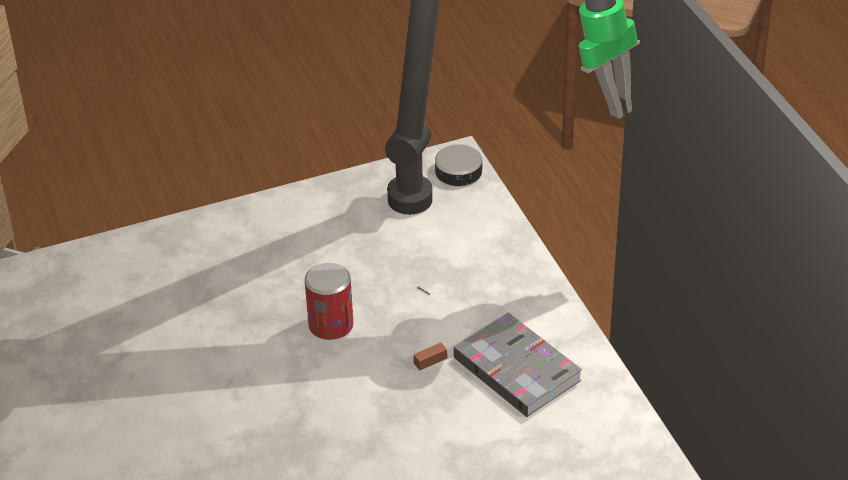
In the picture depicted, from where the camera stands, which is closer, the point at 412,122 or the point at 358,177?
the point at 412,122

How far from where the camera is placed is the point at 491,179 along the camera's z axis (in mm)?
3193

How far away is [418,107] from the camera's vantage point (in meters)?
2.980

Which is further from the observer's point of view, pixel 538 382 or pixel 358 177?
pixel 358 177

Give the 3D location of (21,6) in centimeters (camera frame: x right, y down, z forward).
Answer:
(-111.5, -64.7, 492.8)

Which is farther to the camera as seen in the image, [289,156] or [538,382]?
[289,156]

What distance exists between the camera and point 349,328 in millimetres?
2900

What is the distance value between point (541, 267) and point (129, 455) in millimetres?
768

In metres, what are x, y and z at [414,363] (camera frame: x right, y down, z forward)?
(-0.015, 0.198, 2.851)

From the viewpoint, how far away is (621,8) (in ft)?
8.945

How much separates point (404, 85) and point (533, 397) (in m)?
0.575

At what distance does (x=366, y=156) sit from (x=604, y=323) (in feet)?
2.658

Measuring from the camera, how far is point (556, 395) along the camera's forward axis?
2794mm

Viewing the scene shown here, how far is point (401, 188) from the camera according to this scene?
310.8 centimetres

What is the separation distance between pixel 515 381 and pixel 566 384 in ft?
0.269

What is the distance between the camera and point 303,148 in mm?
4436

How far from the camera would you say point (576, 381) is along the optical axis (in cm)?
281.4
